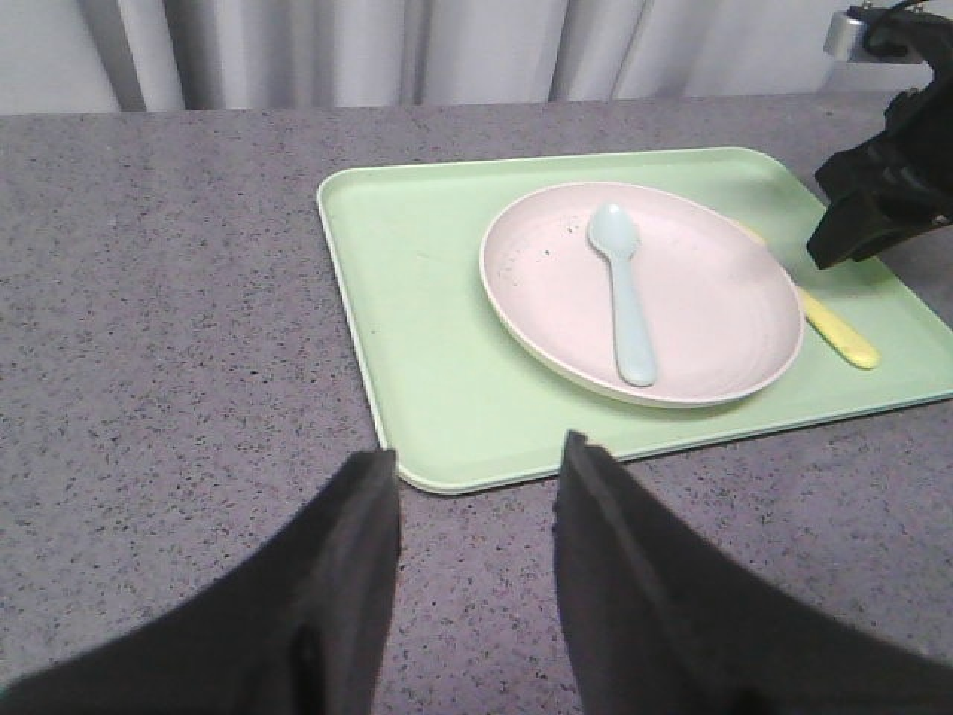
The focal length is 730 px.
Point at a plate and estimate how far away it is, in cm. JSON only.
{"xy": [719, 301], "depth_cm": 47.4}
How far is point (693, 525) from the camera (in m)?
0.362
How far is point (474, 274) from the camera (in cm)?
47.0
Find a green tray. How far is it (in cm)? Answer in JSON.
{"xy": [474, 416], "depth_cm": 38.9}
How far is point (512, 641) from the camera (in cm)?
31.1
